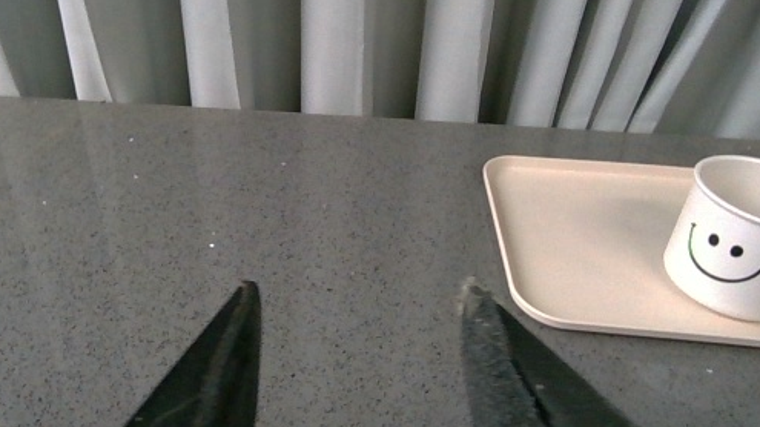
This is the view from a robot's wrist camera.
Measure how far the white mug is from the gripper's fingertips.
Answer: approx 0.406 metres
